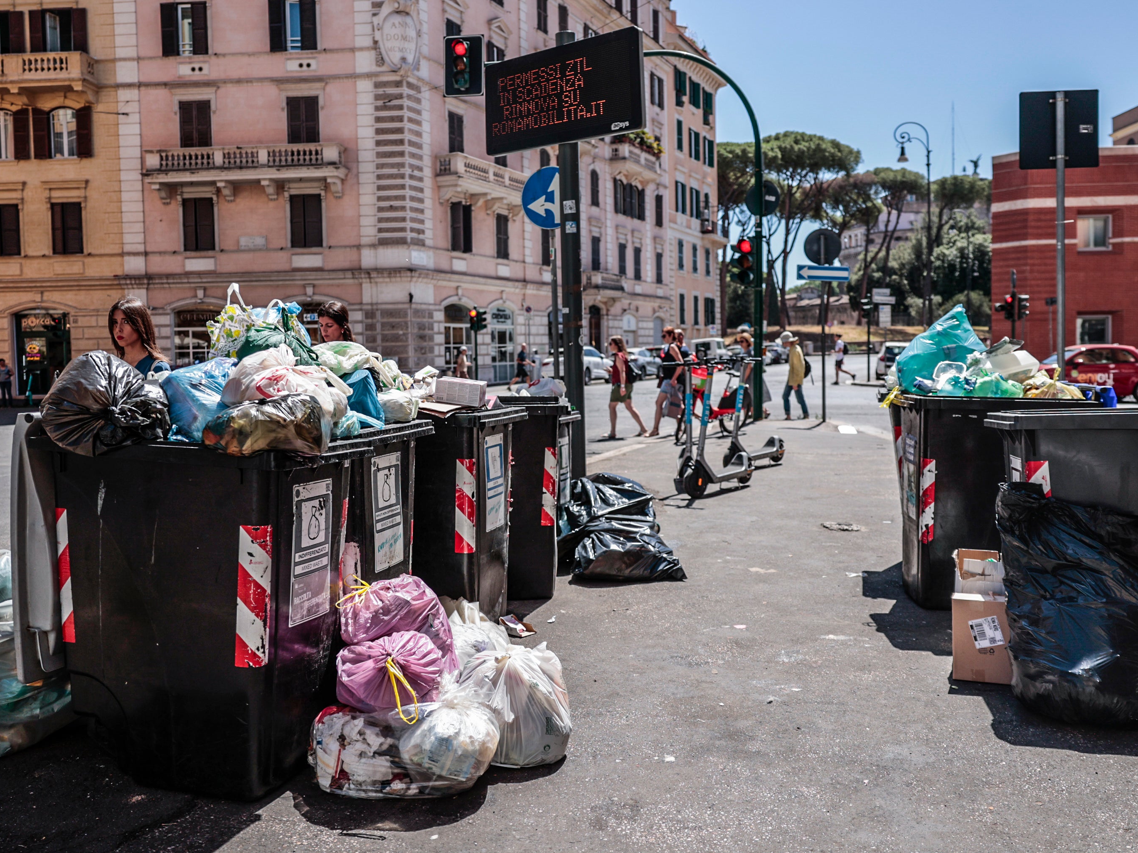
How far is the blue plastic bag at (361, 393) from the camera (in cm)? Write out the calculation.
Endpoints: (368, 370), (383, 424)
Actual size ≈ 23.5 cm
Apparent size = √((383 − 368)² + (424 − 370)²) = 56 px
Focal length ≈ 1030 px
Distance from the camera = focal length × actual size / apparent size = 1030 × 23.5 / 56 = 432.2 cm
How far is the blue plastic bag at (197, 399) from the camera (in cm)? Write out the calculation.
Endpoints: (197, 363), (197, 442)
Actual size ≈ 26.7 cm
Apparent size = 442 − 363 = 79 px
Distance from the camera = focal length × actual size / apparent size = 1030 × 26.7 / 79 = 348.1 cm
